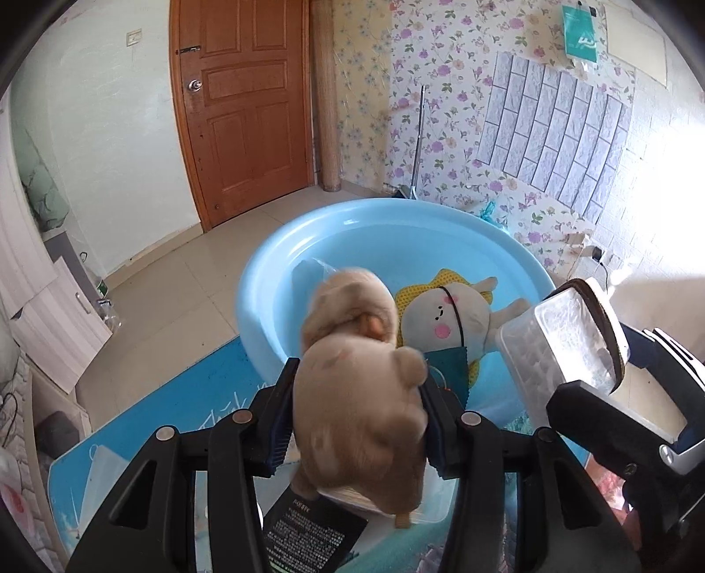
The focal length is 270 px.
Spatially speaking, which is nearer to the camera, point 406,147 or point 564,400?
point 564,400

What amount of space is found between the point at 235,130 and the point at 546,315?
1.671 meters

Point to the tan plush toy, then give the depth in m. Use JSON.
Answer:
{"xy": [361, 396], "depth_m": 0.080}

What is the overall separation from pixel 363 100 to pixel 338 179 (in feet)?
1.978

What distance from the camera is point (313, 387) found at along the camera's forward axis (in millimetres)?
85

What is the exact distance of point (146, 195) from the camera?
3.419ft

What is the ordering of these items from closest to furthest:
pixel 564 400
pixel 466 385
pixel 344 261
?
pixel 564 400
pixel 466 385
pixel 344 261

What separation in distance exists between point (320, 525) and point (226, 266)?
4.221ft

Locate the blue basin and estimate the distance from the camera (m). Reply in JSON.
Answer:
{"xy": [264, 282], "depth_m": 0.200}

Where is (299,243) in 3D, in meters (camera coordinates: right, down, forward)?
(-0.050, -0.048, 0.243)

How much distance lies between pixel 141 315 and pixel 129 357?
0.232 metres

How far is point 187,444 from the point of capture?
0.209ft

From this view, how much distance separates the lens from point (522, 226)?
1105mm

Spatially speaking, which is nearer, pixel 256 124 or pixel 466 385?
pixel 466 385

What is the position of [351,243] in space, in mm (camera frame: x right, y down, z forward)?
(-3, -53, 277)

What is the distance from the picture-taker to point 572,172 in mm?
786

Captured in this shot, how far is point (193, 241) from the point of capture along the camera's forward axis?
1.378 metres

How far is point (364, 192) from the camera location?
171.5 cm

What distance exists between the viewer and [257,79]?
111.4 centimetres
